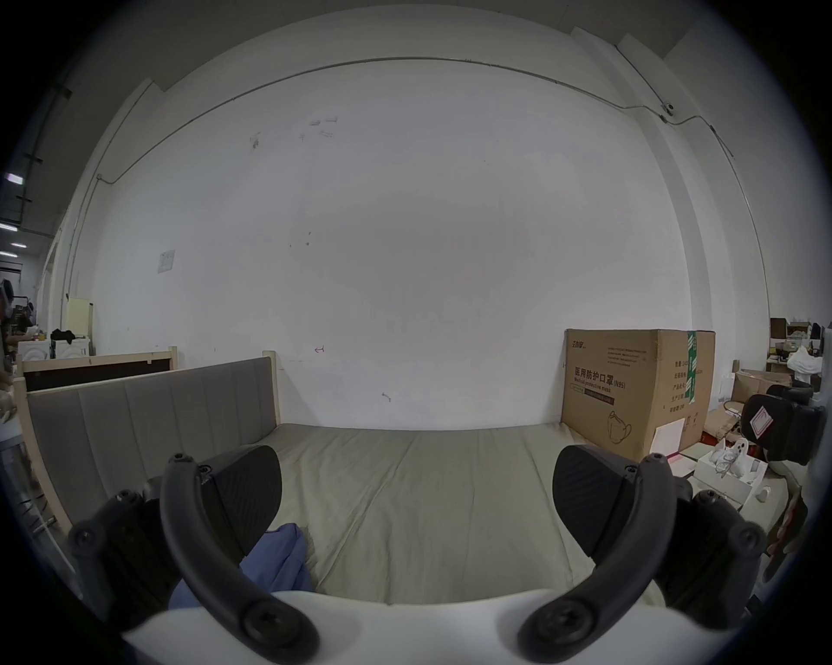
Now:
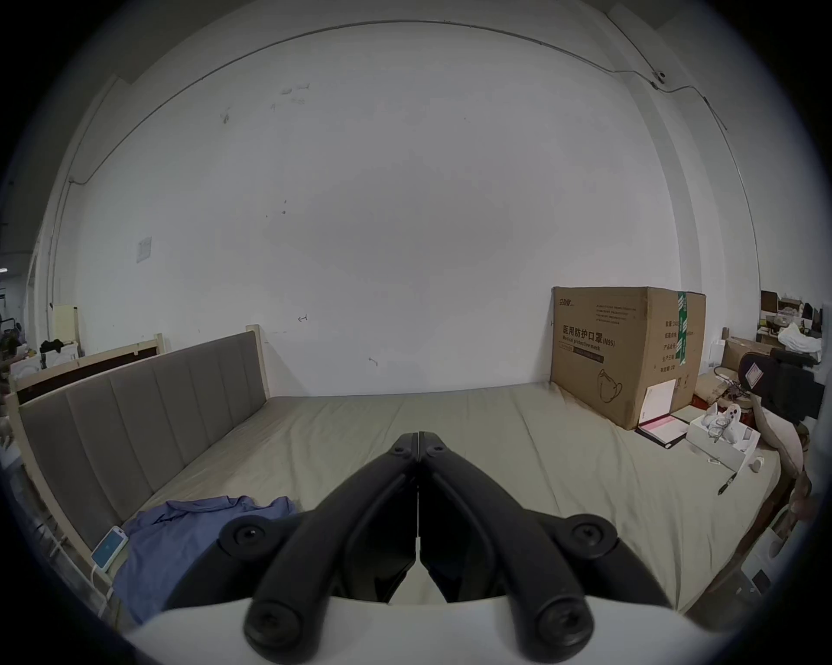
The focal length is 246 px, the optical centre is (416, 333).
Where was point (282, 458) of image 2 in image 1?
[291, 485]
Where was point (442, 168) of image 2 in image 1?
[462, 210]
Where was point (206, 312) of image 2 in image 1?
[223, 332]
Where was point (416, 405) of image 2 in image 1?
[426, 443]
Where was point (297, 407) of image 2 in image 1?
[308, 436]
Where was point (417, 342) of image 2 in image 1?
[430, 381]
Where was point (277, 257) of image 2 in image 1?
[298, 287]
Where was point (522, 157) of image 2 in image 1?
[539, 200]
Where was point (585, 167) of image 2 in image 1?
[599, 208]
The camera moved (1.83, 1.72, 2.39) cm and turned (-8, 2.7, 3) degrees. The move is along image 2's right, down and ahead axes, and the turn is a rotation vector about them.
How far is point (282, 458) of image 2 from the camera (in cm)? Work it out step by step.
Same point in image 1: (291, 485)
Lens distortion: too large to triangulate
Estimated depth: about 62.3 cm
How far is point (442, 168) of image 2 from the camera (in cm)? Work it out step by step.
Same point in image 1: (462, 210)
Lens distortion: too large to triangulate
Estimated depth: about 103.3 cm
